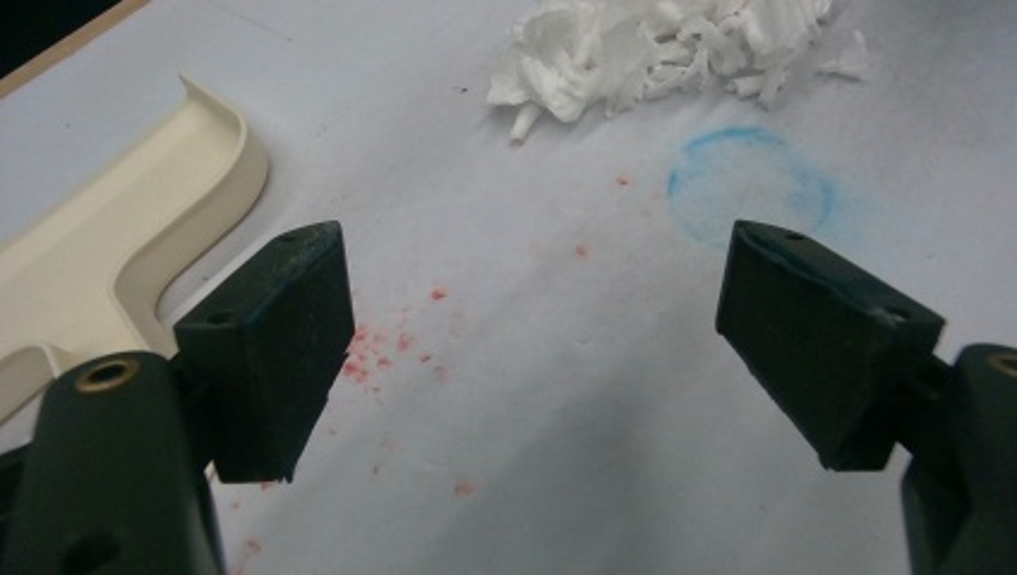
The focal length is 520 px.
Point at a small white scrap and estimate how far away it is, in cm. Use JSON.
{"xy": [615, 53], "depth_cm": 19.5}
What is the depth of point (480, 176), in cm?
18.4
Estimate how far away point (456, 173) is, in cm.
18.7
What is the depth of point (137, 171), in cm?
23.1
